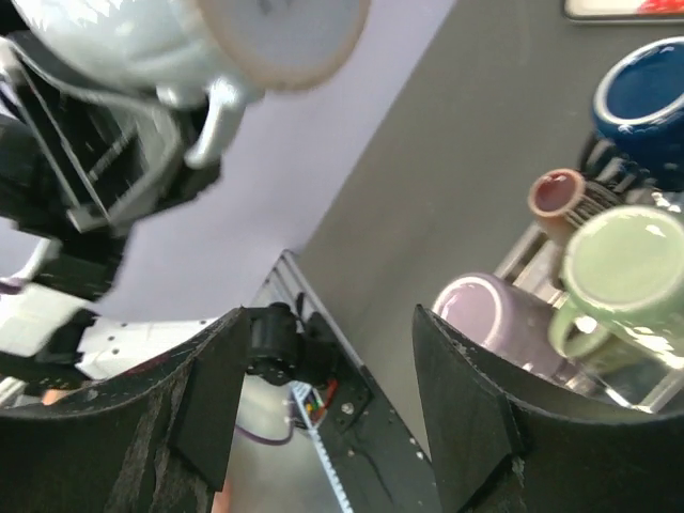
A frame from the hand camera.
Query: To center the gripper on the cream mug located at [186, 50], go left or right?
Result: left
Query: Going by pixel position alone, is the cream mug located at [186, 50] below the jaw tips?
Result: no
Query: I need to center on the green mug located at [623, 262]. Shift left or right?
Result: right
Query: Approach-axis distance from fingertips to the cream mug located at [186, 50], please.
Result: ~0.055 m
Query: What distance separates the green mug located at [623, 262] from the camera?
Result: ~0.264 m
